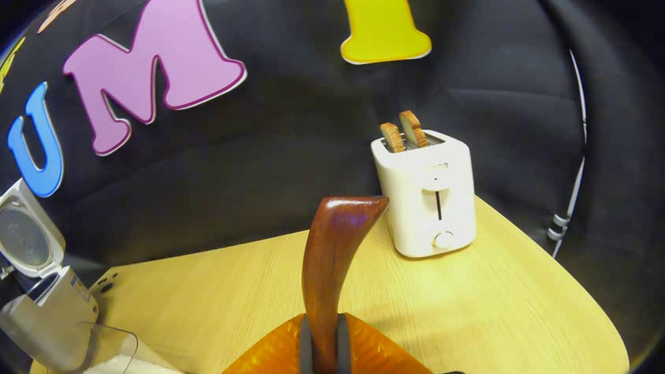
(1) I'd like the distance from the camera to the dark brown wooden spoon at (x=330, y=258).
Solution: Approx. 9.7 cm.
(2) what depth is point (x=212, y=146) at
Solution: Approx. 40.1 cm.
(3) Find how much deeper the white two-slot toaster at (x=425, y=192) is than the pale yellow wooden bench at (x=480, y=313) in this image.
Solution: Approx. 8.3 cm.
(4) For point (x=394, y=260) and point (x=240, y=366), which is farther from the camera?
Solution: Point (x=394, y=260).
(5) I'd like the distance from the camera to point (x=264, y=93).
Solution: Approx. 36.8 cm.
(6) From the camera, how far is point (x=287, y=222)?
Solution: Approx. 52.3 cm.
